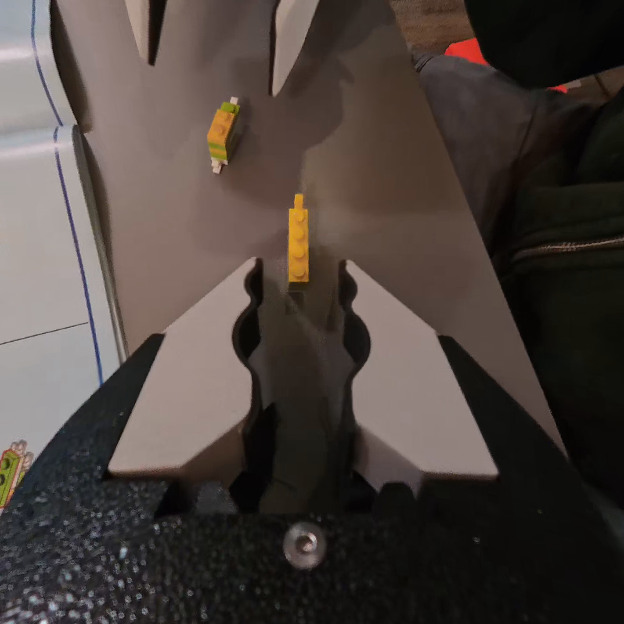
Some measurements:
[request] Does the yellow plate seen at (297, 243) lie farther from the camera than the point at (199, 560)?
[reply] Yes
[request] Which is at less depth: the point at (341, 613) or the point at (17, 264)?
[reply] The point at (341, 613)
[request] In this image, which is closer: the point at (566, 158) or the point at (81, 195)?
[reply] The point at (81, 195)
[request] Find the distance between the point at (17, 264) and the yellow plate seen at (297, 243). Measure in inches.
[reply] Around 4.4 in
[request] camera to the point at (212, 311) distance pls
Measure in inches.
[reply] Around 4.0 in
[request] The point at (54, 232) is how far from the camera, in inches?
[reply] Around 5.5 in
